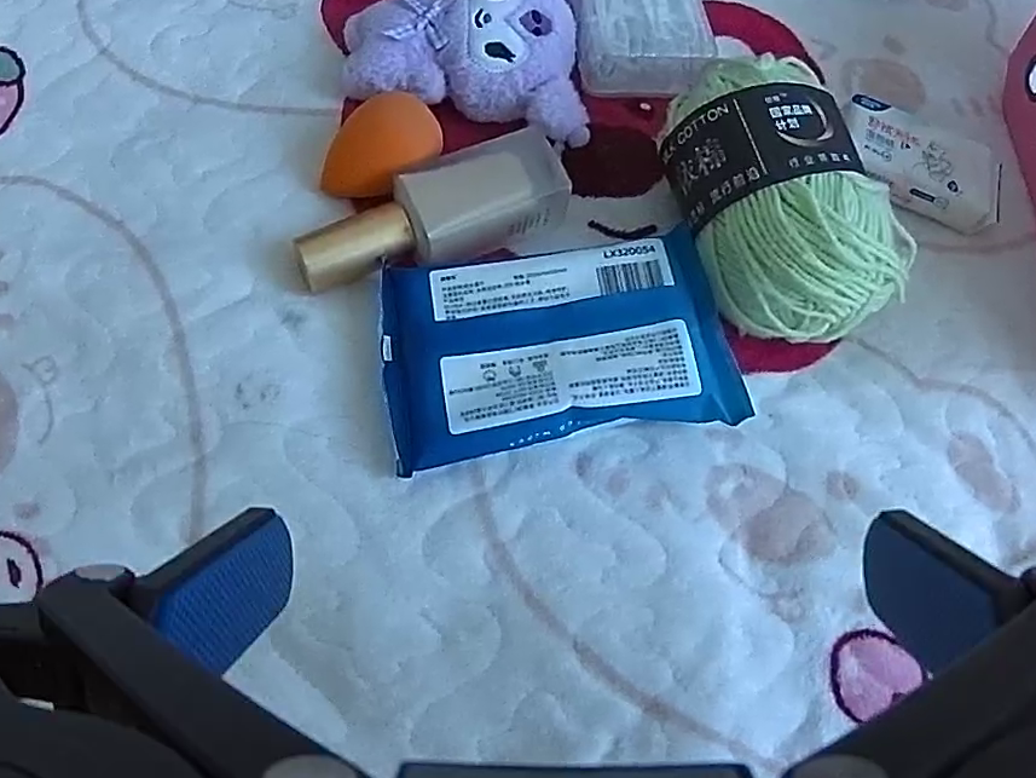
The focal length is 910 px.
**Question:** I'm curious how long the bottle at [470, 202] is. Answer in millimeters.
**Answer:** 109

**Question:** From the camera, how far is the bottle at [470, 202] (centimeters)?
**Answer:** 34.3

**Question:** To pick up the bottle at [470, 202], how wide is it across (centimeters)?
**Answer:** 3.7

